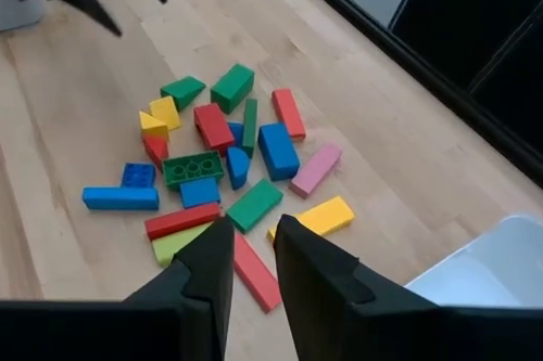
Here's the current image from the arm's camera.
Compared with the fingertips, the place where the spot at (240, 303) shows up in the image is lower.
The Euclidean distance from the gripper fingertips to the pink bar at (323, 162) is 0.31 m.
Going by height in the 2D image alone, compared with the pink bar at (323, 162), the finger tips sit lower.
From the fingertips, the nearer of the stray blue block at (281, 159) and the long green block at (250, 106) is the stray blue block.
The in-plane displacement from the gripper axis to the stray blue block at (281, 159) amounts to 0.05 m right and 0.07 m down.
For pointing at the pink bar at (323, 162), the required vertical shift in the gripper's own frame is down.
